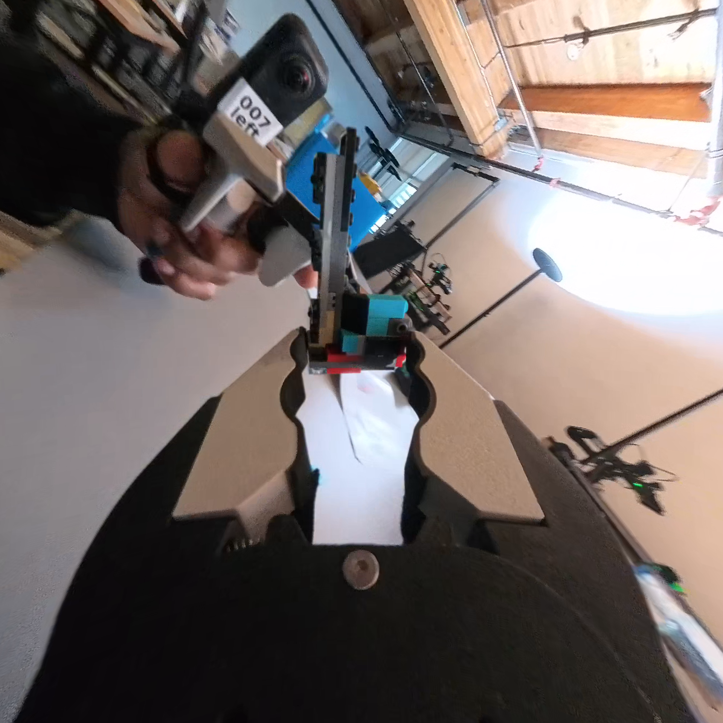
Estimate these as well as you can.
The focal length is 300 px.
Estimate the distance between the camera and point 494,9.
Answer: That's 3.01 m.
Compute the depth difference, point 675,156 minus point 671,366.
Answer: Point 675,156 is farther by 0.50 m.
Find which of point 635,99 and point 499,92 lies farther from the camera.
Answer: Point 499,92 lies farther out.
How far into the scene is point 474,185, counting from the camera?
Answer: Maybe 4.35 m.
Distance from point 675,156 to point 671,366?
Answer: About 1.97 m, straight-line.
Point 547,433 is how far from the camera?
Answer: Maybe 2.48 m.
how far apart point 547,433 and point 499,92
Answer: About 4.46 m apart.
